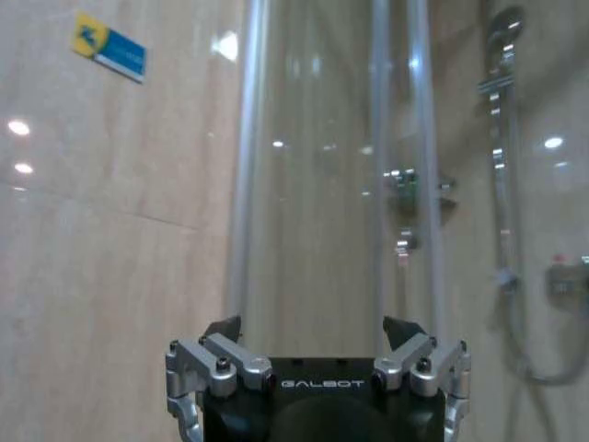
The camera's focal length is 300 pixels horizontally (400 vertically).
Q: ok so the spot at pixel (506, 355) and the spot at pixel (452, 36), which one is further away from the camera in this shot
a) the spot at pixel (506, 355)
b) the spot at pixel (452, 36)
A: b
Q: ok so the spot at pixel (109, 414) and the spot at pixel (505, 348), which one is further away from the camera in this shot
a) the spot at pixel (109, 414)
b) the spot at pixel (505, 348)
A: b
Q: ok so the spot at pixel (471, 201) and the spot at pixel (509, 379), which one is further away from the camera in this shot
a) the spot at pixel (471, 201)
b) the spot at pixel (509, 379)
A: a
Q: 20 inches — is the spot at pixel (474, 272) closer than that to the camera?
a) No
b) Yes
A: a
Q: How distant is the spot at pixel (474, 272) from the spot at pixel (506, 355)?
a) 18.6 inches
b) 9.2 inches
A: b
